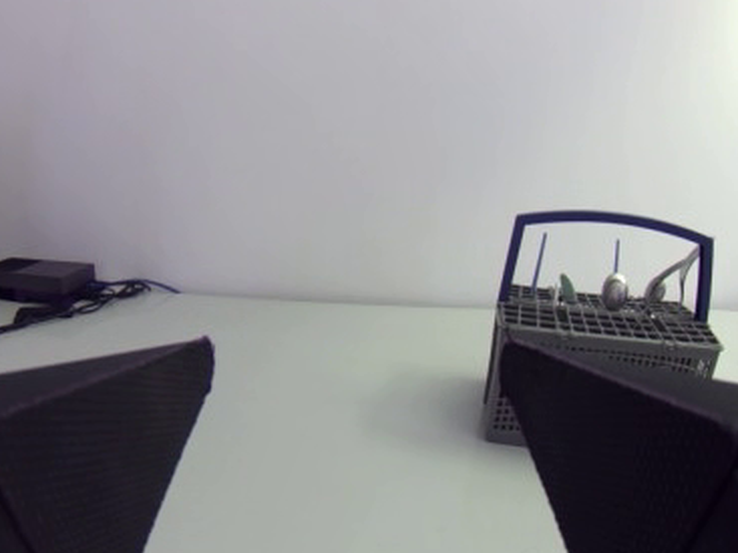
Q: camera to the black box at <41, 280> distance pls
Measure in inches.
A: approx. 25.4 inches
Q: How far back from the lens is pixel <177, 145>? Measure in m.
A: approx. 0.747 metres
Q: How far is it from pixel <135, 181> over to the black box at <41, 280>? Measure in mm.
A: approx. 258 millimetres
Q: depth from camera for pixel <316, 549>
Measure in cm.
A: approx. 26.9 centimetres
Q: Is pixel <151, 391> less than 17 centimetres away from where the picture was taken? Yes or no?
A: yes
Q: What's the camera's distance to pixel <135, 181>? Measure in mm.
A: approx. 762 millimetres
